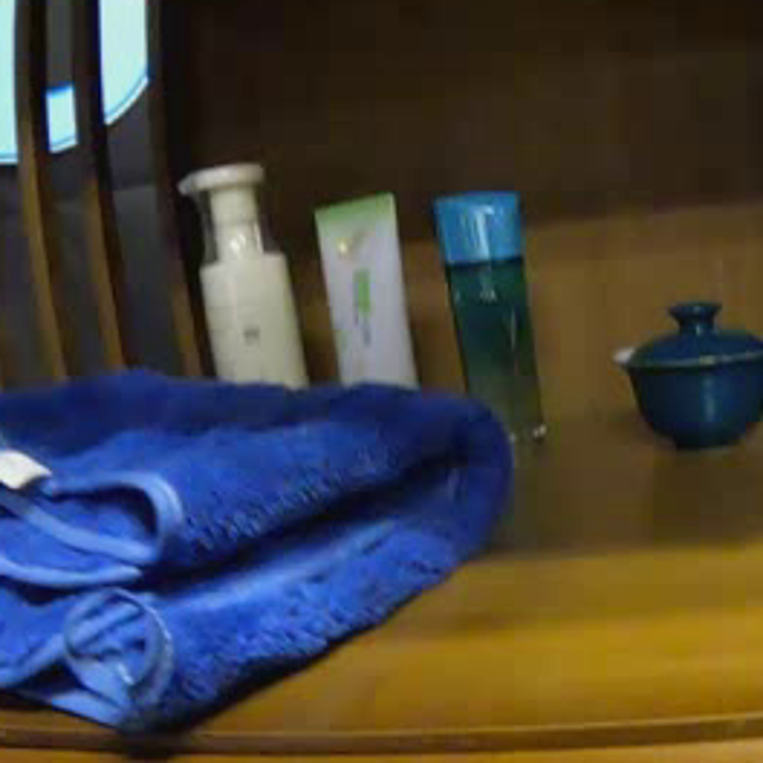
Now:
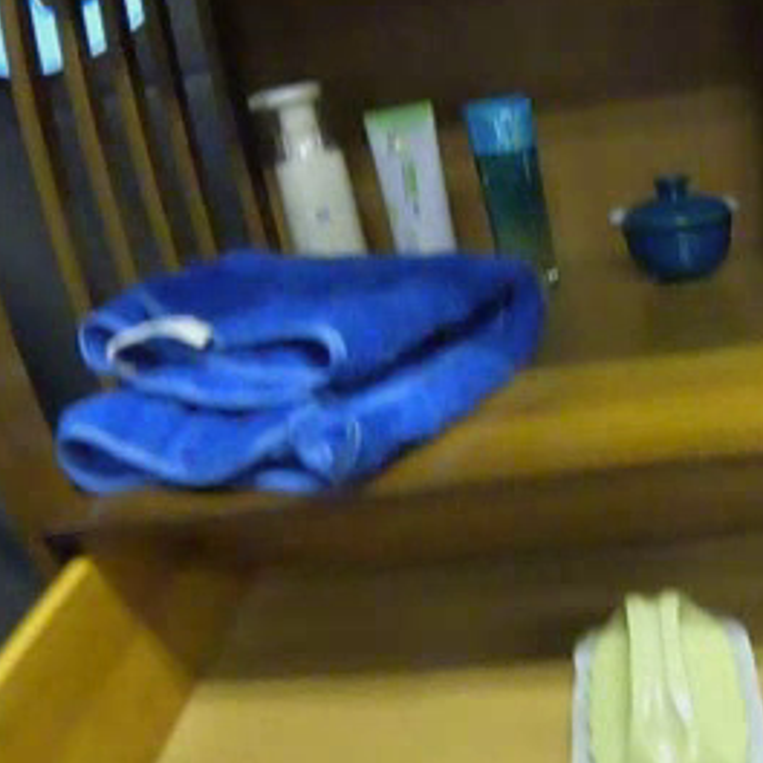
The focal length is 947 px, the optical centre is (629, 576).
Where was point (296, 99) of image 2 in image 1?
[231, 182]
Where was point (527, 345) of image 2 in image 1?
[483, 526]
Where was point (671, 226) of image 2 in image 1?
[693, 368]
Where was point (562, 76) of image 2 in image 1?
[569, 177]
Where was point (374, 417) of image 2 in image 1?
[212, 620]
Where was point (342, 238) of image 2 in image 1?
[274, 365]
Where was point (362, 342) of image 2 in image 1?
[212, 503]
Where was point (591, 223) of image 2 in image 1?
[591, 366]
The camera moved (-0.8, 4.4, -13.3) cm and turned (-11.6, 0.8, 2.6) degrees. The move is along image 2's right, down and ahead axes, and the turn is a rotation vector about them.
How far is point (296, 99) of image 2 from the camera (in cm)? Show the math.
In image 1: (231, 182)
Lens distortion: too large to triangulate
Estimated depth: about 46.5 cm
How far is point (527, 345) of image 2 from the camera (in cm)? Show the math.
In image 1: (483, 526)
Lens distortion: too large to triangulate
Estimated depth: about 44.1 cm
